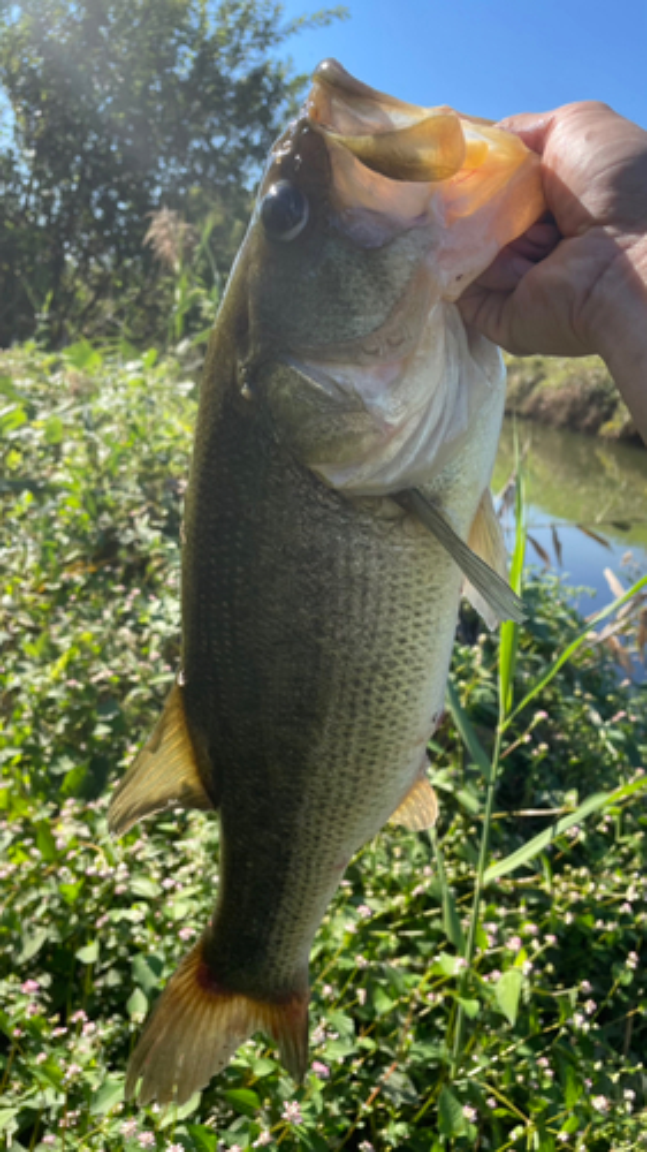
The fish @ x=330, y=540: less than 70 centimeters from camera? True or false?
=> True.
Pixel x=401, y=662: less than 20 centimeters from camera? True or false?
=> False.
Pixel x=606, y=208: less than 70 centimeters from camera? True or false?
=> True.
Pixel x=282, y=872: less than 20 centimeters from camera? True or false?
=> False.
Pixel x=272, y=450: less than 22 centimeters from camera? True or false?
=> False.
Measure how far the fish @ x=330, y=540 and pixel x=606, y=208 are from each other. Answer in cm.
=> Around 15.7 centimeters.
